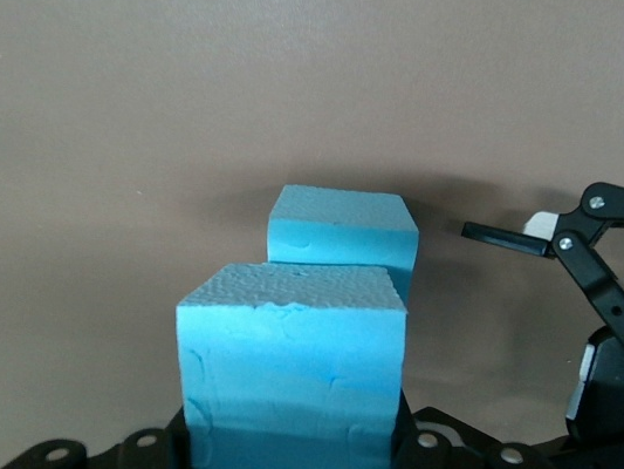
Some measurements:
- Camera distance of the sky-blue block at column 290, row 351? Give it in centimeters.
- It's about 11.8 centimeters away.
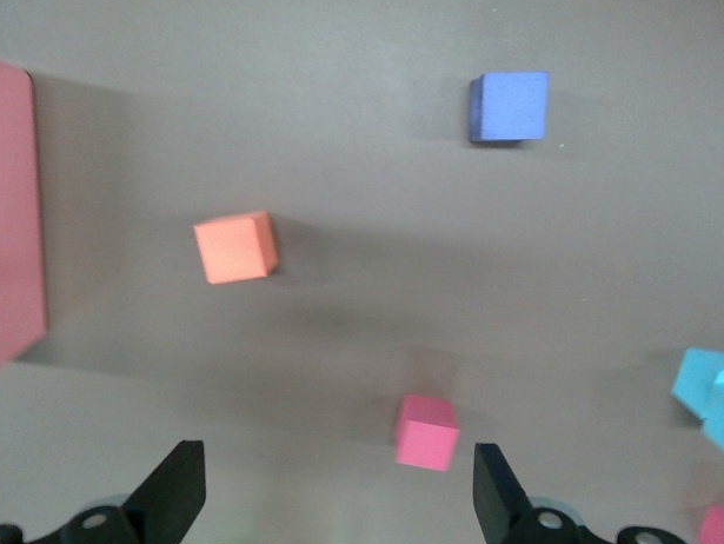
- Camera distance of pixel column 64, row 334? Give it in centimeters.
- It's about 56.2 centimeters away.
